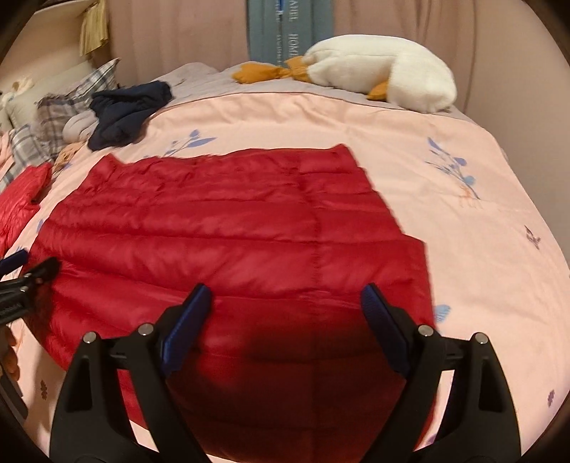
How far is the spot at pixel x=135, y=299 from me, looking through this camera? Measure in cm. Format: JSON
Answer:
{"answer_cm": 10.3}
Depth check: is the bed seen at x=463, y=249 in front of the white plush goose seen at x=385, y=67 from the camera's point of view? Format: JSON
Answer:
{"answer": true}
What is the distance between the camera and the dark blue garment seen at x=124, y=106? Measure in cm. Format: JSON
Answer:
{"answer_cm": 43.8}
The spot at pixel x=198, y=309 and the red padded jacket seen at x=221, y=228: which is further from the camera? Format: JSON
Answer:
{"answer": "red padded jacket seen at x=221, y=228"}
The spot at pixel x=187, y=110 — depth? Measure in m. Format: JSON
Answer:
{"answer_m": 0.478}
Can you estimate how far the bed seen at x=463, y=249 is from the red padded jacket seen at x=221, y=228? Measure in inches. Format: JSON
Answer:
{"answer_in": 10.6}
